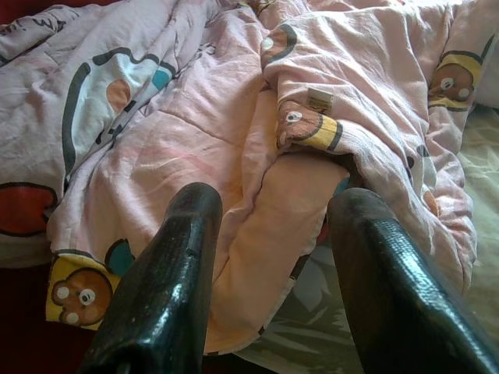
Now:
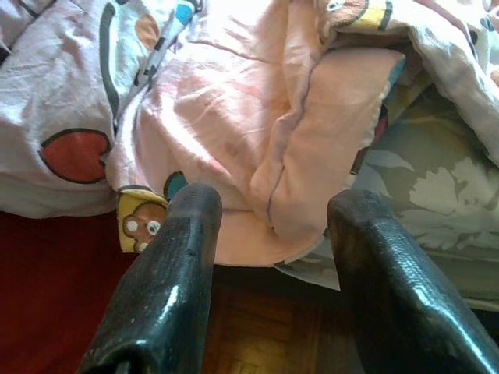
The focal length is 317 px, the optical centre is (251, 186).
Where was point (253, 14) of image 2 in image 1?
[225, 94]
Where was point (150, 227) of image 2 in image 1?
[83, 296]
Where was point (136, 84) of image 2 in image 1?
[97, 142]
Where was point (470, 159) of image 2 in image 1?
hidden
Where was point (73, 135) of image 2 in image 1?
[17, 188]
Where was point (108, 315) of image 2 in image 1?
on the gripper
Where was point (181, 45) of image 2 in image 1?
[152, 109]
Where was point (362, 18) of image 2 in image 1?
[315, 136]
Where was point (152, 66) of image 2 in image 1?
[118, 126]
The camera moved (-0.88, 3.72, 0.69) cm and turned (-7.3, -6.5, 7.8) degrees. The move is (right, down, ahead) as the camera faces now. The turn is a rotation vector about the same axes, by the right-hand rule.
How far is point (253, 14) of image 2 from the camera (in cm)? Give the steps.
Same point in image 1: (225, 94)
Lens distortion: small
Without the rotation = (225, 94) rotated by (7.3, 6.5, -7.8) degrees = (245, 51)
Parallax in y = 51 - 14 = 37 px
Pixels from centre = 51 - 186 = -135 px
Depth = (focal length * move down - pixels from centre * move ahead) / parallax = (317 * 3.72 - (-135) * 0.69) / 37 = (1179.24 - (-93.15)) / 37 = 1272.39 / 37 = 34.4 cm
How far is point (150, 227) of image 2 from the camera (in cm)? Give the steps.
Same point in image 1: (83, 296)
Lens distortion: small
Without the rotation = (83, 296) rotated by (7.3, 6.5, -7.8) degrees = (144, 266)
Parallax in y = 266 - 227 = 39 px
Pixels from centre = 266 - 186 = 80 px
Depth = (focal length * move down - pixels from centre * move ahead) / parallax = (317 * 3.72 - 80 * 0.69) / 39 = (1179.24 - 55.2) / 39 = 1124.04 / 39 = 28.8 cm
